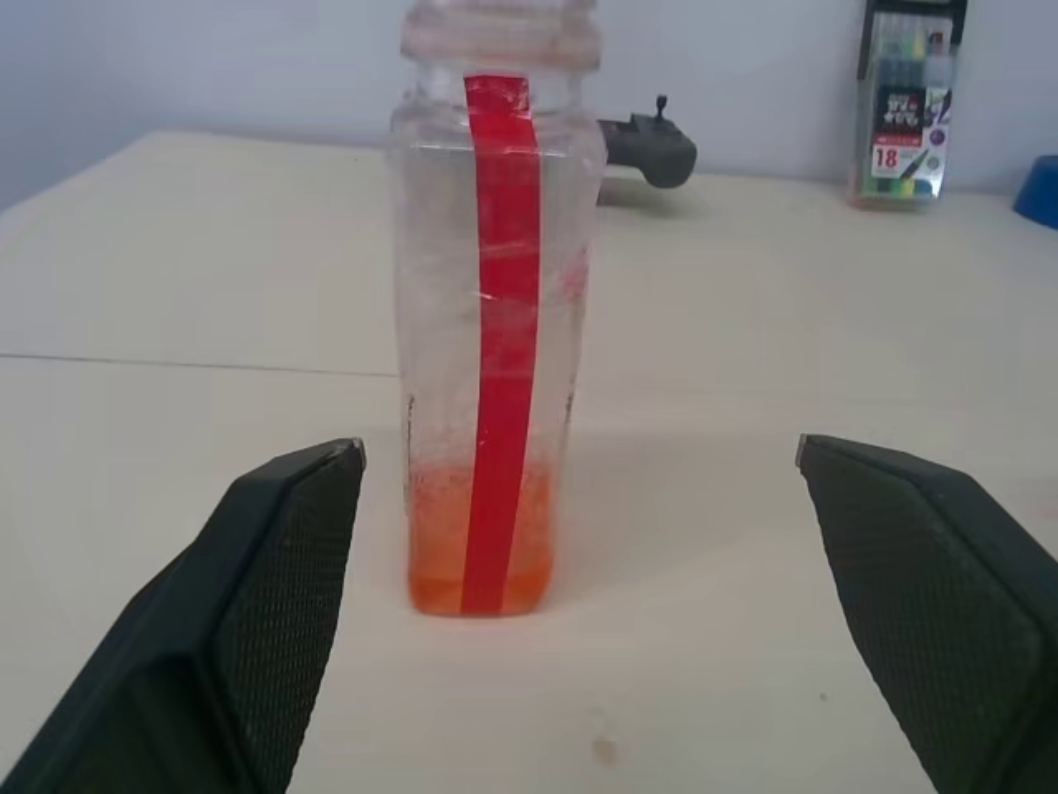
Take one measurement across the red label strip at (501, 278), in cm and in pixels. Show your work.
Actual size ≈ 13.7 cm
Edges: (499, 611), (503, 77)
Apparent size = √((503 − 499)² + (611 − 77)²) = 534 px
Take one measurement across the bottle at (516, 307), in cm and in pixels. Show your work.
Actual size ≈ 4.3 cm
Edges: (397, 307), (584, 307)
Apparent size = 584 − 397 = 187 px
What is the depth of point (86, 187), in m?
0.46
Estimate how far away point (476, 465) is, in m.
0.17
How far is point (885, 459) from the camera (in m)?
0.08
